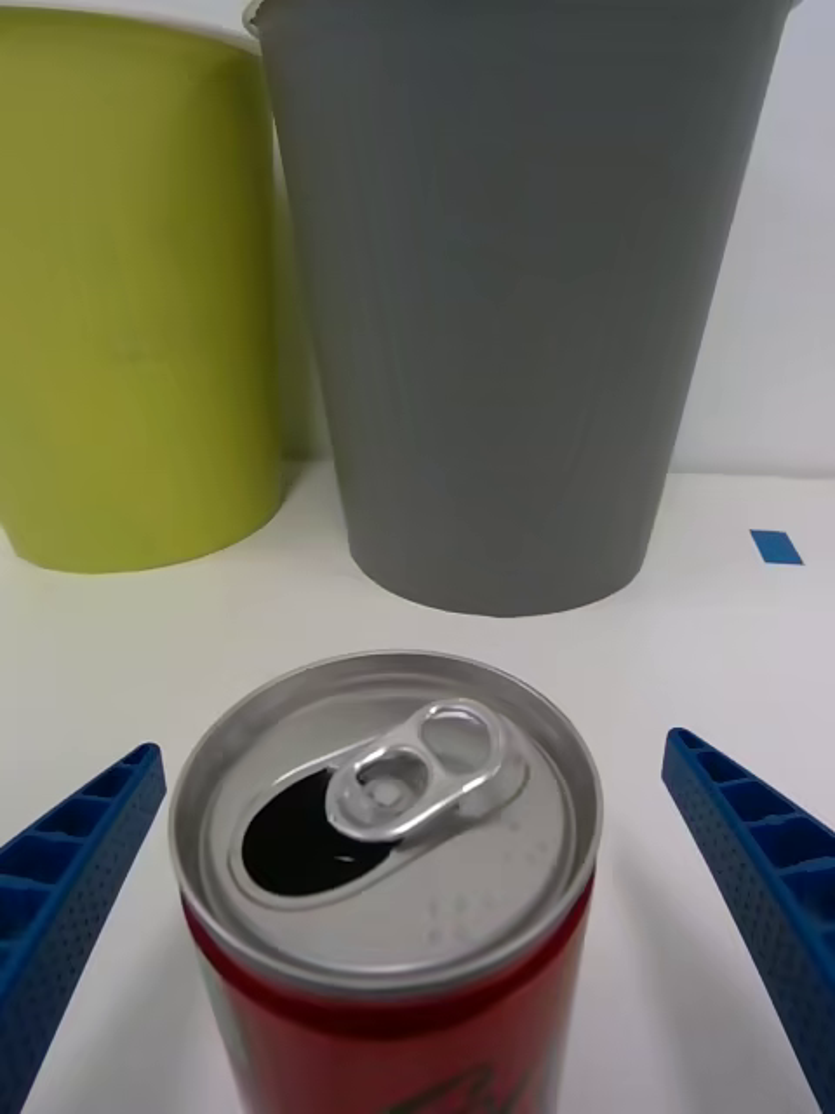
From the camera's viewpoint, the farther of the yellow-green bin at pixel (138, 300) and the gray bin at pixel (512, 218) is the yellow-green bin.
